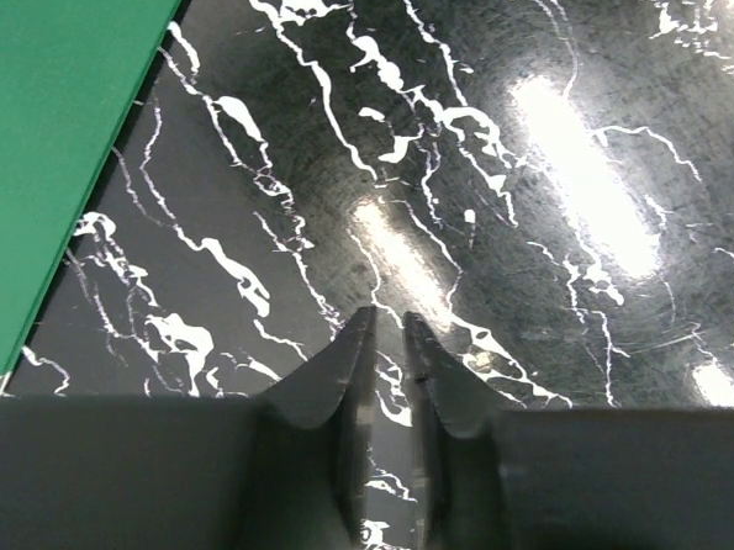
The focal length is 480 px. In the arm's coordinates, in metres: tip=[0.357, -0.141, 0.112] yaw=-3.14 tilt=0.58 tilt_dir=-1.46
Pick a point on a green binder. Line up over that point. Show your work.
Green binder: at (83, 20)
Spot straight below the gripper: (406, 240)
Error right in the picture: about -0.150 m
Error up in the picture: about 0.102 m
Picture right, in the arm's axes = (cos(yaw), sin(yaw)) = (cos(-3.14), sin(-3.14)) = (-1.000, -0.002)
Picture up, in the arm's axes = (-sin(yaw), cos(yaw)) = (0.002, -1.000)
Move = error right * picture right + error up * picture up = -0.150 * (-1.000, -0.002) + 0.102 * (0.002, -1.000) = (0.150, -0.102) m
New position = tip + move = (0.357, -0.141) + (0.150, -0.102) = (0.507, -0.243) m
Distance to move = sqrt(0.150^2 + (-0.102)^2) = 0.181 m
Lined up to begin with (within 0.02 m)? 0.181 >= 0.02, so no
